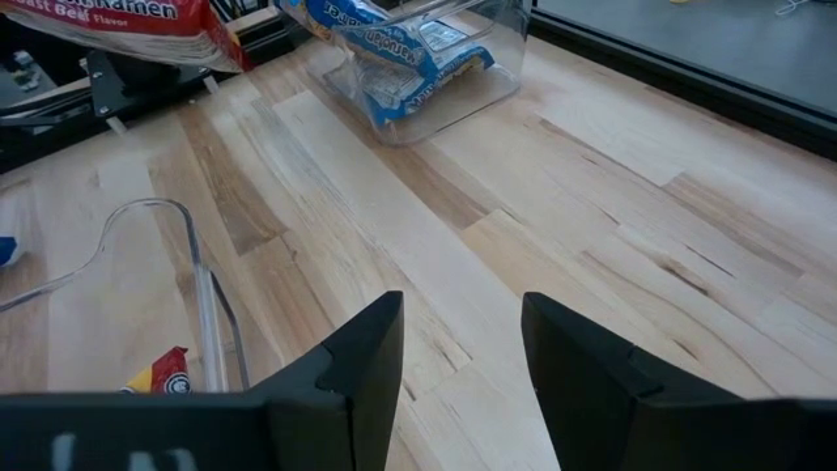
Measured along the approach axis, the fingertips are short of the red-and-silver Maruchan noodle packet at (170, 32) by 7.2in.
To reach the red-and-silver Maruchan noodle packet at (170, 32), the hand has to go left.
